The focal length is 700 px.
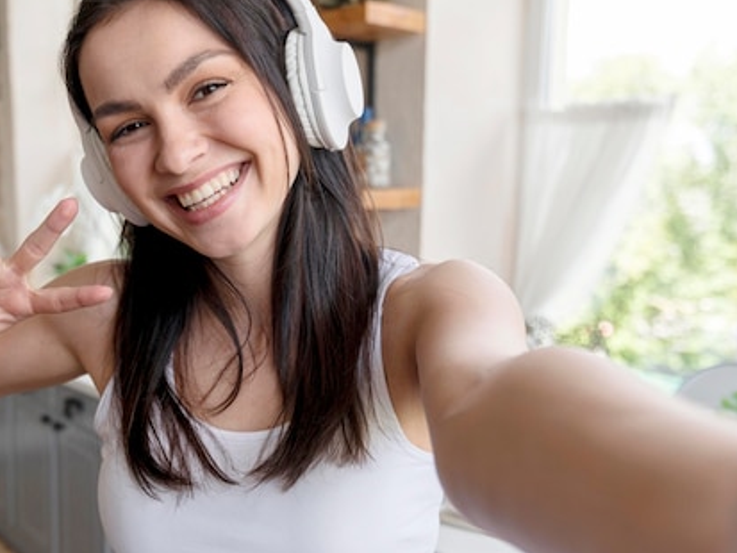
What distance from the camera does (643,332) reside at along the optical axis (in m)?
1.58

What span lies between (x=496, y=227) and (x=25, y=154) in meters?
2.46

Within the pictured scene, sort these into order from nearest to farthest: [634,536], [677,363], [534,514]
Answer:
[634,536]
[534,514]
[677,363]

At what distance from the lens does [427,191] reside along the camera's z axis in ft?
5.37

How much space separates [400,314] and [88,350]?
1.42 ft

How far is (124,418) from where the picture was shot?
758 mm

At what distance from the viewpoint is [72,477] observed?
2.16m

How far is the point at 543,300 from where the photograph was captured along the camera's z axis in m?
1.64

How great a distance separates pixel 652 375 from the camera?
157 centimetres

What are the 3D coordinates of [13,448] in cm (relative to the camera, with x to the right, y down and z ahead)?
(-134, 65, 252)

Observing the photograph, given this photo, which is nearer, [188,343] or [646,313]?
[188,343]

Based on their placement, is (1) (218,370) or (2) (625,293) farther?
(2) (625,293)

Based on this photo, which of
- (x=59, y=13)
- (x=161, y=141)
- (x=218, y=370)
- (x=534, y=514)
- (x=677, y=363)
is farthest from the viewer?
(x=59, y=13)

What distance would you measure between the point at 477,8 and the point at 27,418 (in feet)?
6.58

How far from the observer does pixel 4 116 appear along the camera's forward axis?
3.27 m

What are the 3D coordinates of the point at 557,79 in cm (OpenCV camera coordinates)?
(45, -47, 172)

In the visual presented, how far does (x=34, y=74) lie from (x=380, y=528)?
3.26 m

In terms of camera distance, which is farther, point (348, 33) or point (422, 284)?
point (348, 33)

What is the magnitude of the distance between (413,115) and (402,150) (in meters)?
0.08

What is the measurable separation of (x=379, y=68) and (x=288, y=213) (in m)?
1.02

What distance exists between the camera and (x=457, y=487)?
0.35 meters

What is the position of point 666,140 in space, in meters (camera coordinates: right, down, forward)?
(0.61, -0.28, 1.51)

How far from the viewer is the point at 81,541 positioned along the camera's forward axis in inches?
83.9
